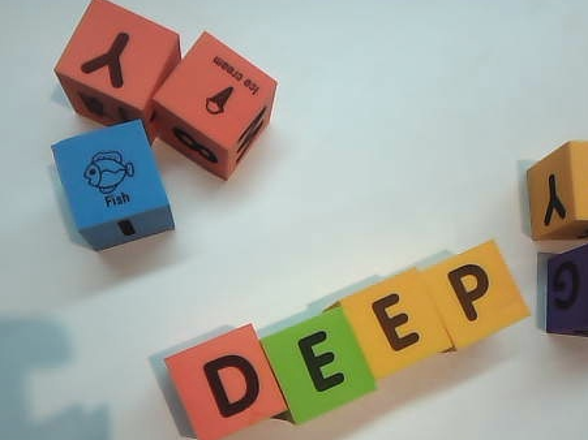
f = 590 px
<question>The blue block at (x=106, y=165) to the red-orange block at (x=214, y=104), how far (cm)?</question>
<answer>Roughly 6.8 cm in a straight line.</answer>
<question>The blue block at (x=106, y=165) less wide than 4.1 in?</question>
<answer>Yes.</answer>
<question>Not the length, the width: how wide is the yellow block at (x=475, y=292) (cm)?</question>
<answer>I'd estimate 4.7 cm.</answer>
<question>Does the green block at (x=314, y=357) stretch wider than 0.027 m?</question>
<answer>Yes.</answer>
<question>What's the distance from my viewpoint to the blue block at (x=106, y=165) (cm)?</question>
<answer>Somewhere near 31.8 cm.</answer>
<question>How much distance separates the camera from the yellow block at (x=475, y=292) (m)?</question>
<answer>0.340 m.</answer>
